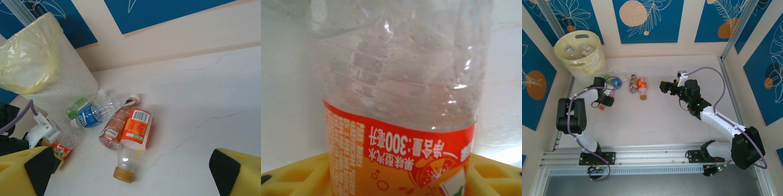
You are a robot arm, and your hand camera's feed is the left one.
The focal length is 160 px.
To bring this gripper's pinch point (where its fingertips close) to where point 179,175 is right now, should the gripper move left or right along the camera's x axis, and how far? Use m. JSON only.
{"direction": "right", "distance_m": 0.089}

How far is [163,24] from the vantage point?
0.471 meters

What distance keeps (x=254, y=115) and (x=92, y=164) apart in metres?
0.368

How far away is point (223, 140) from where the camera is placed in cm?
29.6

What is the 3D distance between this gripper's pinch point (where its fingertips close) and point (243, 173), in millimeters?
54

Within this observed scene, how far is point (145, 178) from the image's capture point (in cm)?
31.6

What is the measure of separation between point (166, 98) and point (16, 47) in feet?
1.313

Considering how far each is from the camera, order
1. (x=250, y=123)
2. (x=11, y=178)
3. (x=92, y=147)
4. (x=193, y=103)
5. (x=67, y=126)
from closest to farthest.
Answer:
(x=11, y=178)
(x=250, y=123)
(x=193, y=103)
(x=92, y=147)
(x=67, y=126)

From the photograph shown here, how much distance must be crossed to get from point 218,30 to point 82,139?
0.488 meters

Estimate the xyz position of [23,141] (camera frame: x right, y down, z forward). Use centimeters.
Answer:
(-25.0, 10.2, 37.5)

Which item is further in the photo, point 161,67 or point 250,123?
point 161,67

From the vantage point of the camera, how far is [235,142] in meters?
0.285

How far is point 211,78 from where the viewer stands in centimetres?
40.7

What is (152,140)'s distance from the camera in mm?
367

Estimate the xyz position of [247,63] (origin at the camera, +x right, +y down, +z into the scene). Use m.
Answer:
(0.288, -0.085, 0.386)

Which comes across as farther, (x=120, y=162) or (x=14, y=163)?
(x=120, y=162)

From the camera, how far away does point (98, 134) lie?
1.519ft

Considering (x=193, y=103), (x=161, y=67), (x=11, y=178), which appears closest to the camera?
(x=11, y=178)

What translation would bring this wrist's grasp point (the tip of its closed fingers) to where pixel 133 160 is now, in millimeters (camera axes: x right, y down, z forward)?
(7, 105, 260)

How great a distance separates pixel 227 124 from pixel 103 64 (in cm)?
55.8

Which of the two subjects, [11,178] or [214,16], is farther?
[214,16]

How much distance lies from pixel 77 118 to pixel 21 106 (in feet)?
1.158

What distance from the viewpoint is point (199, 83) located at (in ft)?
1.364

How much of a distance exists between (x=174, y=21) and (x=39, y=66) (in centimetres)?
39.6

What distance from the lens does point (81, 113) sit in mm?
463

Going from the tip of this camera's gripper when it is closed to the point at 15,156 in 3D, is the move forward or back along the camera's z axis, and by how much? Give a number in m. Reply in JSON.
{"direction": "back", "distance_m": 0.018}

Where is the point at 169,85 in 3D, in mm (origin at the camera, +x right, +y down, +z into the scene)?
(116, -36, 463)
